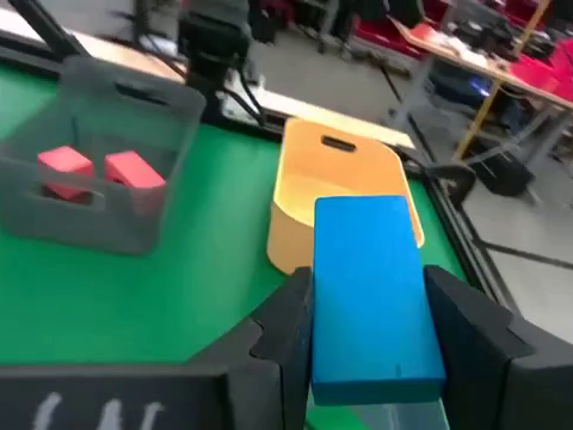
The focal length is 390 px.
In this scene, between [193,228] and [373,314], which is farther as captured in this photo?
[193,228]

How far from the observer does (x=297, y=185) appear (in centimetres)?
46.0

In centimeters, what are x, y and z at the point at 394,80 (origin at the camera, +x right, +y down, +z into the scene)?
(103.8, -128.6, 360.6)

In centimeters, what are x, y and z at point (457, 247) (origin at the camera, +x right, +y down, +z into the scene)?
(21.2, 4.1, 45.7)

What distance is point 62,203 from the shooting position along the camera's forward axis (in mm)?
290

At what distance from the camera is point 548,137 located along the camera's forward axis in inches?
99.25

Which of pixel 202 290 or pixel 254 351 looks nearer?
pixel 254 351

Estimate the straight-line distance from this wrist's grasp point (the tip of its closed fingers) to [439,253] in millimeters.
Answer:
382

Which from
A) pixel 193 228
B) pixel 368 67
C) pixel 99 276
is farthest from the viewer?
pixel 368 67

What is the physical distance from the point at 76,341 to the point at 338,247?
235 millimetres

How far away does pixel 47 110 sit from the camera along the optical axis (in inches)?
14.35

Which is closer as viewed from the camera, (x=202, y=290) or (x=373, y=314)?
(x=373, y=314)

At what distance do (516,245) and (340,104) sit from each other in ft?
5.01

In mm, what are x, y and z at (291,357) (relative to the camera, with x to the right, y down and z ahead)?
(1, 25, 68)

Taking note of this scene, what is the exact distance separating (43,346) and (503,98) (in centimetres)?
342.6

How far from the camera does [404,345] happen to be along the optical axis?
0.266 ft

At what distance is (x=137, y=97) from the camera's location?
1.384ft

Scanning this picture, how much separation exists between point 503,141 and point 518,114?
0.30 metres

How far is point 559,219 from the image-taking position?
247.7cm

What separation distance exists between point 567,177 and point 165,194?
3530mm

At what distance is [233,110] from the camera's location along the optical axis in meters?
0.54

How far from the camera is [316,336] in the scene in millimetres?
85

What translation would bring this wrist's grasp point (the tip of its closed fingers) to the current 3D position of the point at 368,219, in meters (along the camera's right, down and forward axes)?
(0.001, -0.018, 0.000)

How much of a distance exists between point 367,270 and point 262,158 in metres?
0.41

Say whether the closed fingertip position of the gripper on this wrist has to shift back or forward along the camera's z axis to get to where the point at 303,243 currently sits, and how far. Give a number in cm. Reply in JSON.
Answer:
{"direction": "forward", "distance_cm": 21.7}

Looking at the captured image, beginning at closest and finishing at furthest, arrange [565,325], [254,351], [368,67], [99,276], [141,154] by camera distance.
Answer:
1. [254,351]
2. [99,276]
3. [141,154]
4. [565,325]
5. [368,67]

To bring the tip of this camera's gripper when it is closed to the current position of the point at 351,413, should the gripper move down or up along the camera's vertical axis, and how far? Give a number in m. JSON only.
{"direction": "down", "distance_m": 0.119}
